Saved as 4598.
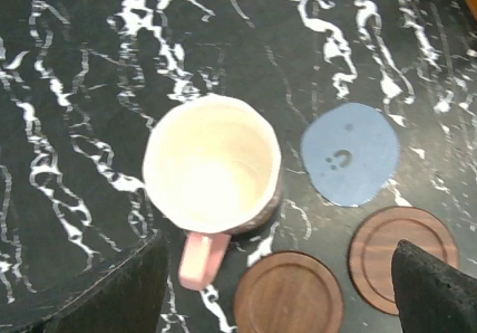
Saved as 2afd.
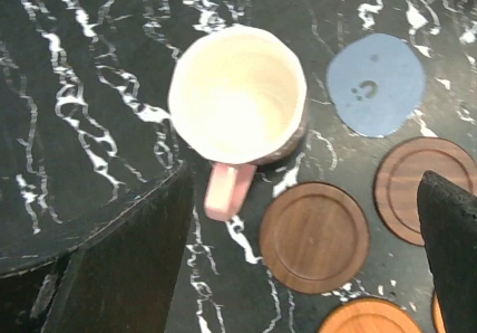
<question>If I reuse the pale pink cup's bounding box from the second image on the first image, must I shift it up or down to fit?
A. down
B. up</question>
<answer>A</answer>
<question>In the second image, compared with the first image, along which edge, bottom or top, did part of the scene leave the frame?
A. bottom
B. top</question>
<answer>B</answer>
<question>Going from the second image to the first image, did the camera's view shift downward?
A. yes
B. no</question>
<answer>B</answer>
